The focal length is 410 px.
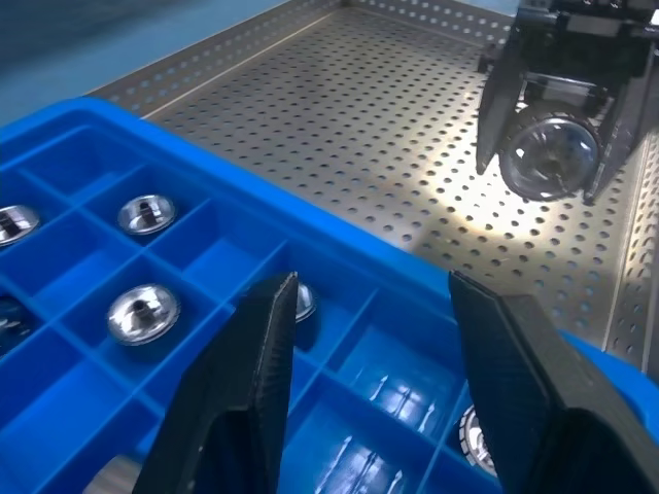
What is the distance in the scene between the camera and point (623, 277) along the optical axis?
0.272 m

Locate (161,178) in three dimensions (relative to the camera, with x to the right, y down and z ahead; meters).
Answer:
(-0.106, -0.046, 0.252)

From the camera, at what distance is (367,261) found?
0.634 feet

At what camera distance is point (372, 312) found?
212mm

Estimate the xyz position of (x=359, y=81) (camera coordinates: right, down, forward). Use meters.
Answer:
(0.032, -0.181, 0.427)

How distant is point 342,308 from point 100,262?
14.8 cm

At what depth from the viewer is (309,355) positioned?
0.210 meters

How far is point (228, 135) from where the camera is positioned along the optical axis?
359mm

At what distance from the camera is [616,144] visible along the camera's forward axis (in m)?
0.158

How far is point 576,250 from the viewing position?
290mm

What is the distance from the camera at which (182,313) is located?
0.212m

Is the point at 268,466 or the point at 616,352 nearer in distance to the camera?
the point at 268,466

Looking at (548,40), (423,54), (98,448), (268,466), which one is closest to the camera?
(268,466)

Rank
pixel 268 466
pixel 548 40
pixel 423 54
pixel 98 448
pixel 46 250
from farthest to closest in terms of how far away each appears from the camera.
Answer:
pixel 423 54
pixel 46 250
pixel 548 40
pixel 98 448
pixel 268 466

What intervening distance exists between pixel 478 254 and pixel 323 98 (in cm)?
23.0

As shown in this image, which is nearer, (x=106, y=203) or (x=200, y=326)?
(x=200, y=326)

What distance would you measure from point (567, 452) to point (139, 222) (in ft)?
0.772

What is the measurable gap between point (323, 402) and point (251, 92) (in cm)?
32.6

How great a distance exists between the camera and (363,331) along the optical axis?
0.708 feet

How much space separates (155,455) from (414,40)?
0.549m

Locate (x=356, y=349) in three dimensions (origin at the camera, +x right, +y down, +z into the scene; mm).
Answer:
(14, 52, 213)
